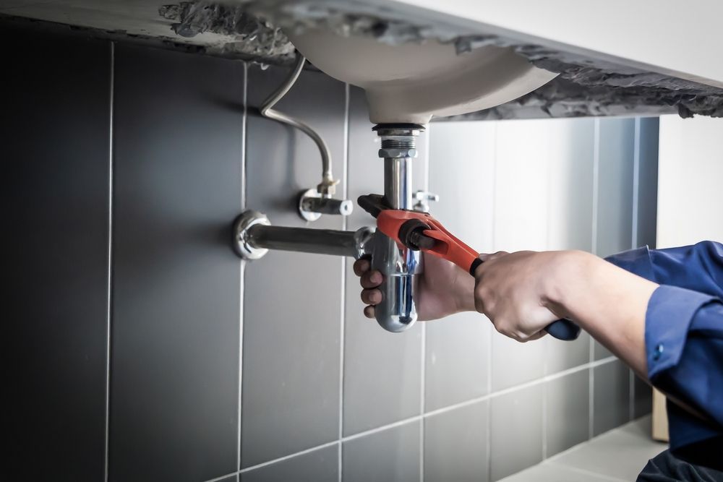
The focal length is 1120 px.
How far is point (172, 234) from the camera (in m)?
1.529
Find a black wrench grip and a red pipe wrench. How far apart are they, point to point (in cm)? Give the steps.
Black wrench grip: pixel (553, 327), depth ≈ 114.9 cm
Red pipe wrench: pixel (437, 244), depth ≈ 126.2 cm
Gap in the image plane ≈ 13.9 cm
Depth gap = 126.2 − 114.9 = 11.3 cm
Total distance = √(gap in the image plane² + depth gap²) = √(13.9² + 11.3²) = 17.9 cm
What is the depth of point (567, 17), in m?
1.024
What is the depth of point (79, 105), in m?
1.416
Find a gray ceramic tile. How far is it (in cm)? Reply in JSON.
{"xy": [291, 280], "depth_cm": 169.2}
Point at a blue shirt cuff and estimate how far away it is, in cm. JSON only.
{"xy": [669, 325], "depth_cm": 106.0}
